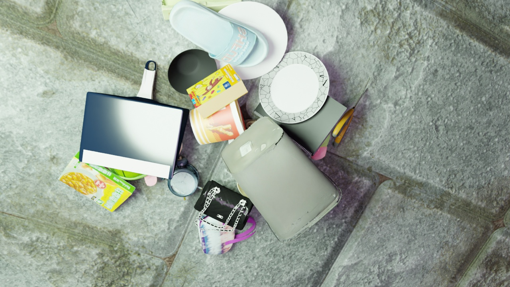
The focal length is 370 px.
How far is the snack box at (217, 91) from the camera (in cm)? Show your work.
Edge pixels: (194, 106), (240, 77)
Physical size across the view ≈ 13.3 cm
Apparent size = √((240 - 194)² + (106 - 77)²) = 54 px
Distance from the camera = focal length · physical size / apparent size = 370 · 13.3 / 54 = 91.1 cm
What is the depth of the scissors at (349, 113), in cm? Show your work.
Edge pixels: (369, 77), (335, 146)
Physical size across the view ≈ 20.8 cm
Apparent size = √((369 - 335)² + (146 - 77)²) = 77 px
Distance from the camera = focal length · physical size / apparent size = 370 · 20.8 / 77 = 99.9 cm
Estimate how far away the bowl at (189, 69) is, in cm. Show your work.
Edge pixels: (170, 84), (208, 53)
Physical size across the view ≈ 12.2 cm
Apparent size = √((208 - 170)² + (84 - 53)²) = 49 px
Distance from the camera = focal length · physical size / apparent size = 370 · 12.2 / 49 = 92.1 cm
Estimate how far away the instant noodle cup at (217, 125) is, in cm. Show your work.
Edge pixels: (192, 129), (243, 118)
Physical size across the view ≈ 13.5 cm
Apparent size = √((243 - 192)² + (129 - 118)²) = 52 px
Distance from the camera = focal length · physical size / apparent size = 370 · 13.5 / 52 = 96.1 cm
